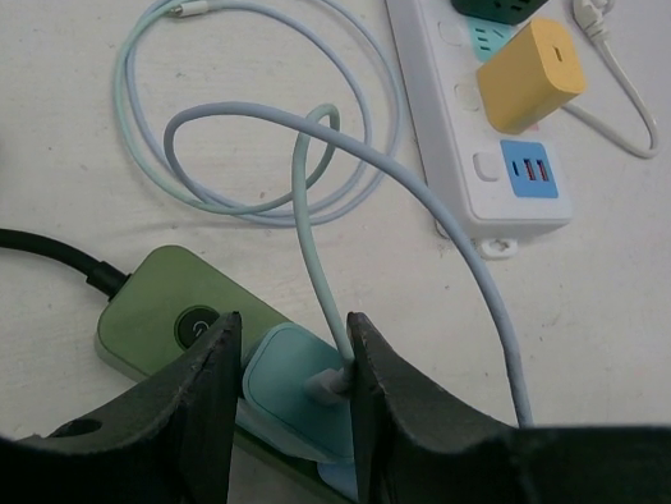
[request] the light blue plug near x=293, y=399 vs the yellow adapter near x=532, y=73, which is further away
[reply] the yellow adapter
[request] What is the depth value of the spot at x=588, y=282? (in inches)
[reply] about 12.2 in
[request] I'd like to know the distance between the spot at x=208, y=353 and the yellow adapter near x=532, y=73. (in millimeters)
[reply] about 210 mm
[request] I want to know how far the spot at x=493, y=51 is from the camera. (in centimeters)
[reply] about 28.8 cm
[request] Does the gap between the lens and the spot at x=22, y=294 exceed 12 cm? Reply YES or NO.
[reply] YES
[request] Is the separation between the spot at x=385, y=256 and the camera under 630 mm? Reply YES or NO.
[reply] YES
